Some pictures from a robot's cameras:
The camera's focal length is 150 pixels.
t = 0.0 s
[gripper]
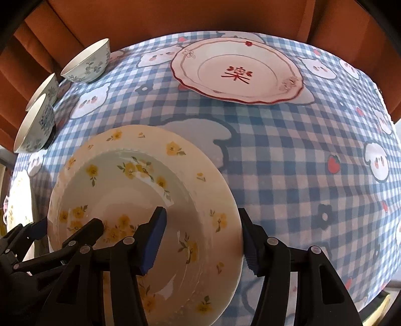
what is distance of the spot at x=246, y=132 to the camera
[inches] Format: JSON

{"value_in": 6}

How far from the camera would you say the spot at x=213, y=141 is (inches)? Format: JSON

{"value_in": 6}

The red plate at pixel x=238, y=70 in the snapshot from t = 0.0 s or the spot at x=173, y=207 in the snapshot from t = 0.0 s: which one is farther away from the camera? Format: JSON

{"value": "red plate at pixel x=238, y=70 in the snapshot from t = 0.0 s"}

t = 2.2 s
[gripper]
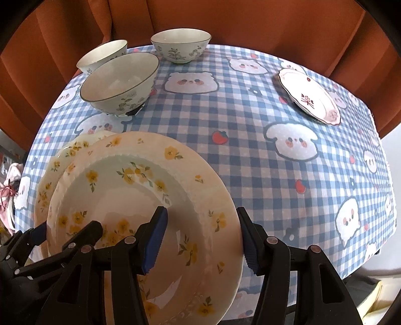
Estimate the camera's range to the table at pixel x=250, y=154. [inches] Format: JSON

{"value_in": 8}

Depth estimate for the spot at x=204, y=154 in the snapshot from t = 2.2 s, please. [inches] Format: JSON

{"value_in": 8}

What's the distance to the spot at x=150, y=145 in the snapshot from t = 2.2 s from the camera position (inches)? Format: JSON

{"value_in": 5}

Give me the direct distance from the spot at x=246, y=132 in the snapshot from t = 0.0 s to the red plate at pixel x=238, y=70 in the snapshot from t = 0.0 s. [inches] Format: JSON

{"value_in": 4}

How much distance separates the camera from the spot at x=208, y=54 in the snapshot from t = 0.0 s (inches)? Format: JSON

{"value_in": 8}

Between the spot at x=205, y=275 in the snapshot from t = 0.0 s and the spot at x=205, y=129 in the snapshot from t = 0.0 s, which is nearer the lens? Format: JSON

{"value": "spot at x=205, y=275 in the snapshot from t = 0.0 s"}

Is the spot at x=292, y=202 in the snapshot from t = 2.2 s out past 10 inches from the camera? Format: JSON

{"value": false}

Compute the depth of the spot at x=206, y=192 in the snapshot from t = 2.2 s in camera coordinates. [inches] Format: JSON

{"value_in": 4}

